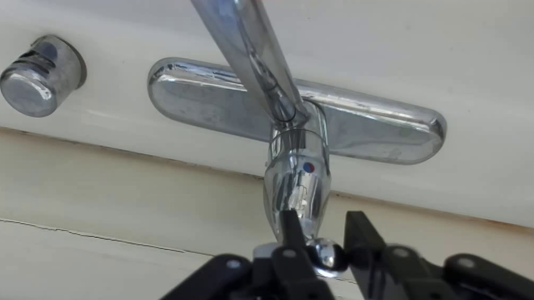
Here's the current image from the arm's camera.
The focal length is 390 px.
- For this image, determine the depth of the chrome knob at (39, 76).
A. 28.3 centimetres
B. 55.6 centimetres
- A
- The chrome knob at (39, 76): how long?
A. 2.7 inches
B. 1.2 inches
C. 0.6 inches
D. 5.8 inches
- A
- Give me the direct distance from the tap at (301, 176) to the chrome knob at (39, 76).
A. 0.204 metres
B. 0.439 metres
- A
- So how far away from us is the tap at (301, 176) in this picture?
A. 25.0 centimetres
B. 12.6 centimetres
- A
